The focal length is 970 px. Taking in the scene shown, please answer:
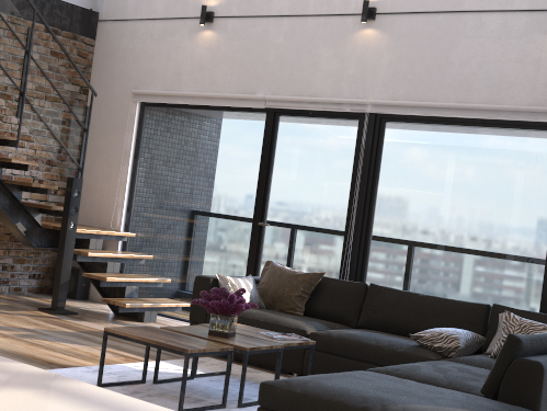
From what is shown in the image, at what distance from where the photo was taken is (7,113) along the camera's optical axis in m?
9.10

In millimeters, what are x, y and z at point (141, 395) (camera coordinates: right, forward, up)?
(-756, 5563, -1088)

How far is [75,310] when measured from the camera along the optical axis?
8.79 metres

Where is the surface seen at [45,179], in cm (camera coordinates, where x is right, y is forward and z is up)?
(-228, 960, 26)

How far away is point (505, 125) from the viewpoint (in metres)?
7.53

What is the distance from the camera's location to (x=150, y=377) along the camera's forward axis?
20.1 ft

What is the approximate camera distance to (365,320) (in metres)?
7.37

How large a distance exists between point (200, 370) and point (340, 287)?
1.50m

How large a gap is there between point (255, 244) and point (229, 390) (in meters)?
2.75

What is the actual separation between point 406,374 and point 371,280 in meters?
2.68

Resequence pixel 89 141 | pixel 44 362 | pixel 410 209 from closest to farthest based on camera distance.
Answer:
pixel 44 362
pixel 410 209
pixel 89 141

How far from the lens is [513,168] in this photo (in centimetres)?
749

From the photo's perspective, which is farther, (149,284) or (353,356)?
(149,284)

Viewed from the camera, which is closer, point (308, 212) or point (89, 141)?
point (308, 212)

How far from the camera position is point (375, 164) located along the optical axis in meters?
8.11

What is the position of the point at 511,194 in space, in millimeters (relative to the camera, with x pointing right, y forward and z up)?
(1777, 7482, 85)

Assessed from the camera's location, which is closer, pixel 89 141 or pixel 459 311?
pixel 459 311

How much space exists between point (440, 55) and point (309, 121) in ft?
4.32

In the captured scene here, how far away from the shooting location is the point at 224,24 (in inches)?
355

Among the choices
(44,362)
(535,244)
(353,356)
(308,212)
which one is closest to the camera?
(44,362)

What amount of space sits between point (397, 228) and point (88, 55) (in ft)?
12.8

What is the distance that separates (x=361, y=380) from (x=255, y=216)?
3974 mm

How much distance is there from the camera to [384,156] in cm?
810
